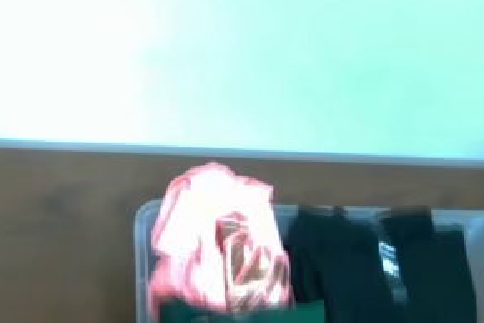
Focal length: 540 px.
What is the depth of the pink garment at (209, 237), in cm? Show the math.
Physical size ~ 10.9 cm
Opposite edges: (153, 239), (278, 235)
Size in the image = sqrt((278 - 153)**2 + (239 - 235)**2) = 125 px
Distance from the camera = focal length * physical size / size in the image = 540 * 10.9 / 125 = 47.1 cm
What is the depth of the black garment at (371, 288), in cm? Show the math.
Physical size ~ 15.9 cm
Opposite edges: (299, 302), (467, 270)
Size in the image = sqrt((467 - 299)**2 + (302 - 270)**2) = 171 px
Distance from the camera = focal length * physical size / size in the image = 540 * 15.9 / 171 = 50.2 cm
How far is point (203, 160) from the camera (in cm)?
73.5
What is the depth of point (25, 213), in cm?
64.0
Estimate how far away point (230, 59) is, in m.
0.633
